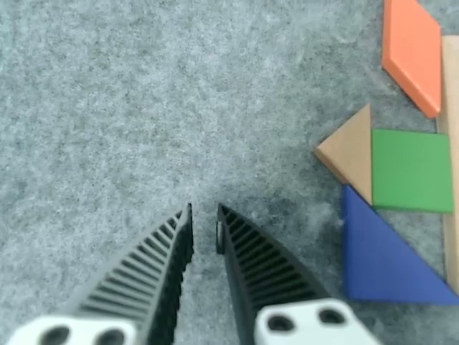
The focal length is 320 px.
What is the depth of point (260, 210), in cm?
15.1
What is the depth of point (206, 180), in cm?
15.5
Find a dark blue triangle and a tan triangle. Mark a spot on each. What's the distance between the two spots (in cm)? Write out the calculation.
Dark blue triangle: at (380, 251), depth ≈ 13.7 cm
Tan triangle: at (351, 151), depth ≈ 14.6 cm
Gap across the image ≈ 4.4 cm
Depth gap = 14.6 − 13.7 = 0.9 cm
Straight-line distance = √(gap across the image² + depth gap²) = √(4.4² + 0.9²) = 4.5 cm
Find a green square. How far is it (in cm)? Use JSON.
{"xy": [410, 169], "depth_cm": 14.3}
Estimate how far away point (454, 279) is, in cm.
14.0
